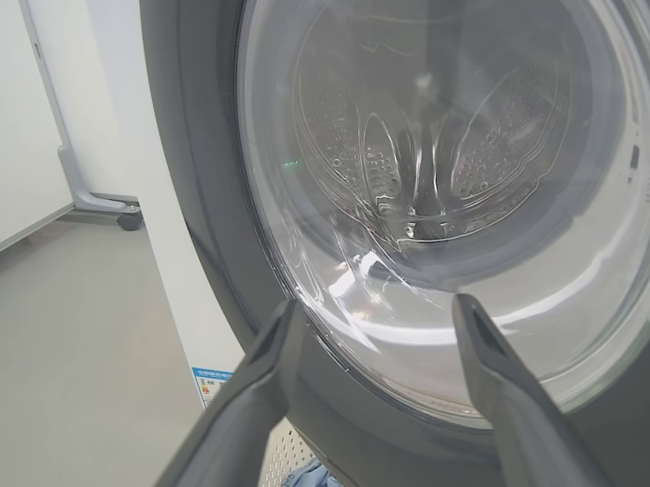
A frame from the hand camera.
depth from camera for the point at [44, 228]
I'd say 114.1 cm.
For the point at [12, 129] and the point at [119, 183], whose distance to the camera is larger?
The point at [119, 183] lies farther out.
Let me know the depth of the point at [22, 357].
Maybe 71.8 cm.
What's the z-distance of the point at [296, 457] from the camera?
Looks like 47.8 cm.
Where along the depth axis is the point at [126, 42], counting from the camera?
Roughly 34.8 cm.
